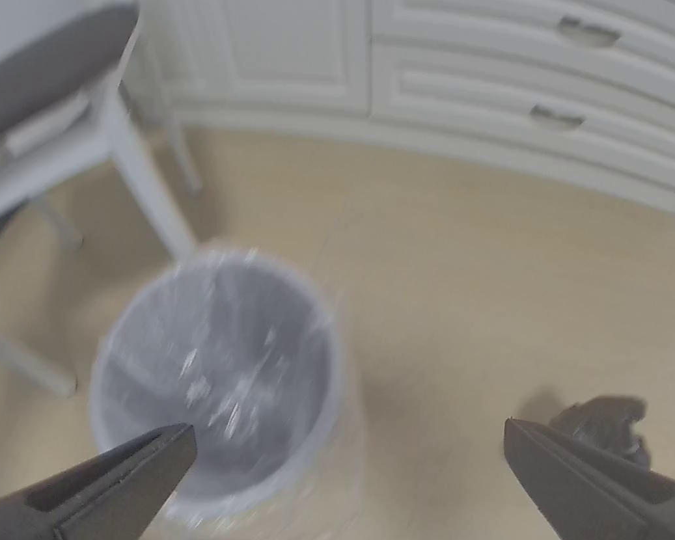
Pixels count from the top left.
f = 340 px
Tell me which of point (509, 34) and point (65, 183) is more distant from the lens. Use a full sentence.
In terms of distance to the camera, between point (509, 34) and point (65, 183) the larger belongs to point (65, 183).
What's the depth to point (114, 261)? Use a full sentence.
Seen from the camera, point (114, 261) lies at a depth of 658 millimetres.
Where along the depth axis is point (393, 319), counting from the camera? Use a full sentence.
The distance from the camera to point (393, 319) is 538 millimetres.
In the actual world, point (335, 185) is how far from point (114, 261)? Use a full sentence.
Between point (335, 185) and point (114, 261), the distance is 518 millimetres.
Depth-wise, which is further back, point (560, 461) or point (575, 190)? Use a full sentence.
In this photo, of point (560, 461) and point (575, 190), the more distant one is point (575, 190).
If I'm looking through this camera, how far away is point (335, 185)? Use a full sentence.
The camera sees point (335, 185) at a depth of 733 millimetres.
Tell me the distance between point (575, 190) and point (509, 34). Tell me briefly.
Straight-line distance, point (575, 190) to point (509, 34): 392 millimetres.
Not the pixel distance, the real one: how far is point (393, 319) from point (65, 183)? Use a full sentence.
From point (393, 319) to point (65, 183) it is 1051 millimetres.
